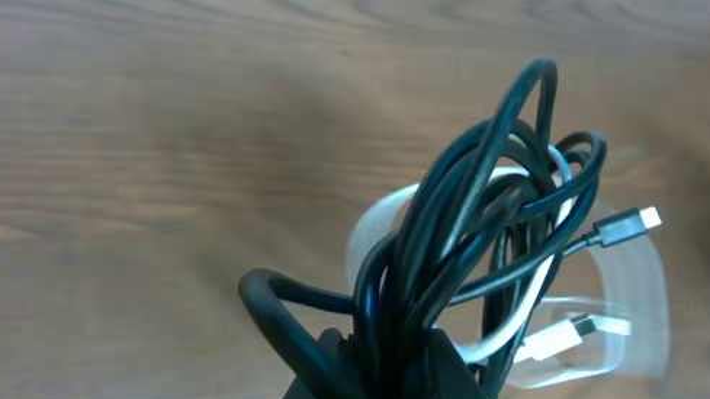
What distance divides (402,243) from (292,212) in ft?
1.07

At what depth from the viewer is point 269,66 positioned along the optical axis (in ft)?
1.54

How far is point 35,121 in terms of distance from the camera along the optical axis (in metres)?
0.39

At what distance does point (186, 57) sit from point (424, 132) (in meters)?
0.24

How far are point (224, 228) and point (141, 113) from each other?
126 millimetres

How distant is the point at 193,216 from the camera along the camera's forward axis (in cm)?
39.8

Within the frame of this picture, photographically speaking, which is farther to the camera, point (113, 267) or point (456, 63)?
point (456, 63)

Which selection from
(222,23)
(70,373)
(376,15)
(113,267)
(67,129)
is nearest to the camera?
(70,373)

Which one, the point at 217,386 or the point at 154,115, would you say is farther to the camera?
the point at 154,115

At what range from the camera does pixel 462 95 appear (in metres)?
0.52

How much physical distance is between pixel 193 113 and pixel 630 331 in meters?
0.48

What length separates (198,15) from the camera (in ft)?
1.54

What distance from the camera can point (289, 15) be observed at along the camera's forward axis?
1.636ft

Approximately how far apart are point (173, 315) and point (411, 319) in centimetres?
32.0

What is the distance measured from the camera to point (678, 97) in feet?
2.05

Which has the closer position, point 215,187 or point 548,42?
point 215,187

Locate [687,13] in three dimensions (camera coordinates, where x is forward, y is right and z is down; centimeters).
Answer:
(71.0, 53.3, -29.8)

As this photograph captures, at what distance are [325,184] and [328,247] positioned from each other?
0.194 feet

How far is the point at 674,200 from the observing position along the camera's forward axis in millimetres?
549

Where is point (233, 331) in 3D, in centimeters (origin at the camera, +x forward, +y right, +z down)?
(37.4, -9.4, 10.2)

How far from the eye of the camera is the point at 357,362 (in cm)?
8.1

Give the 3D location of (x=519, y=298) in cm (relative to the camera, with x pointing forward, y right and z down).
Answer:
(13.5, 4.8, 2.9)

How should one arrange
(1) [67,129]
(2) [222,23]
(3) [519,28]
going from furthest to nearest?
(3) [519,28] → (2) [222,23] → (1) [67,129]
